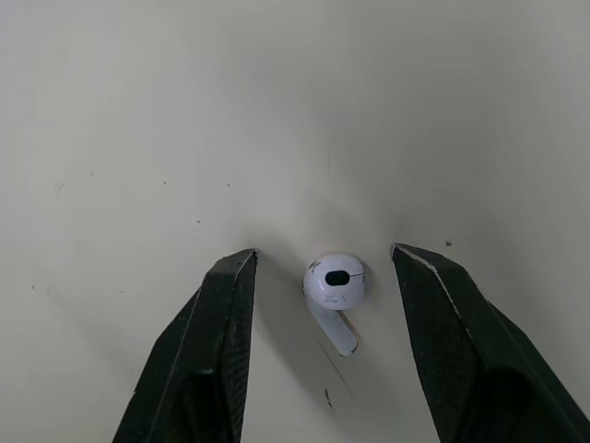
Q1. How far from the camera would you say the earbud located at (334, 287) is? [cm]
A1. Roughly 9.9 cm

Q2. Work out how far pixel (296, 118) is from the camera's viewpoint. [cm]
A2. Roughly 9.7 cm

Q3. Say the depth of pixel (294, 240). [cm]
A3. Roughly 10.4 cm

Q4. Any idea how far the earbud located at (334, 287) is from pixel (359, 329)? [cm]
A4. Roughly 1.9 cm

